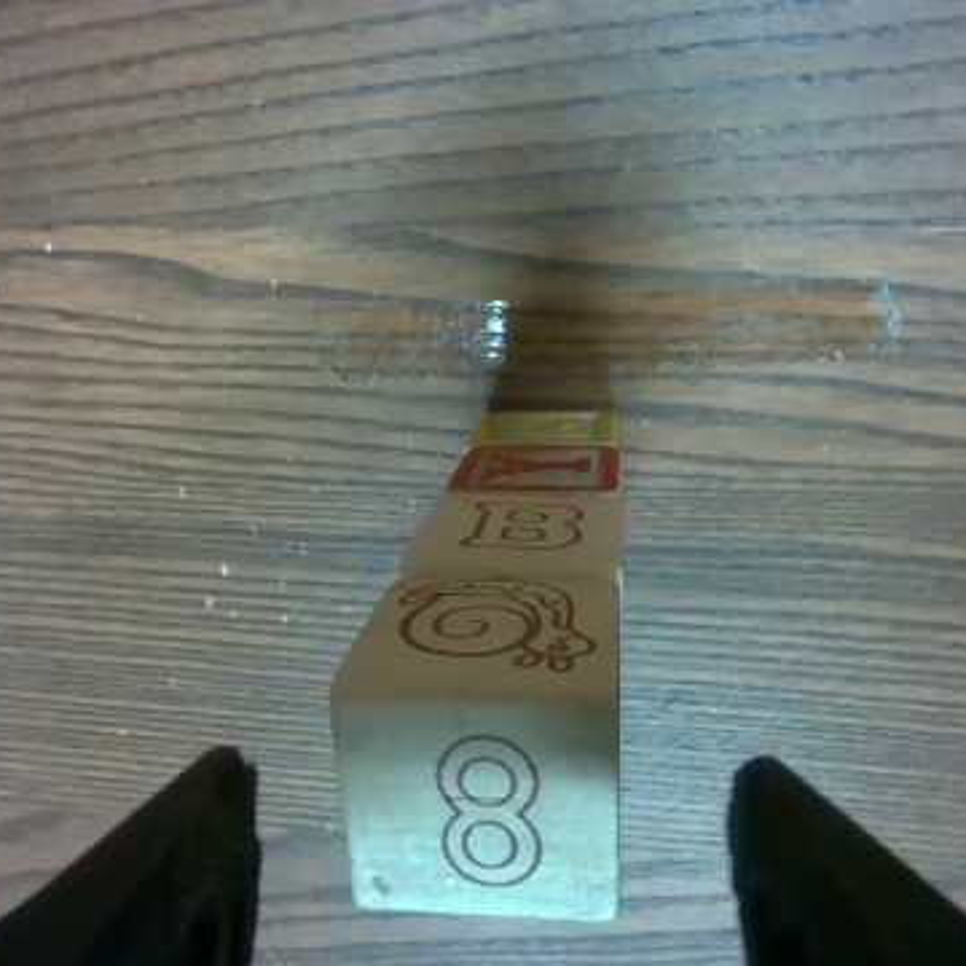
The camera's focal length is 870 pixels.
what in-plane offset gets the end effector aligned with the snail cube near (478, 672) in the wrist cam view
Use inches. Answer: 0.1 inches to the left / 0.6 inches up.
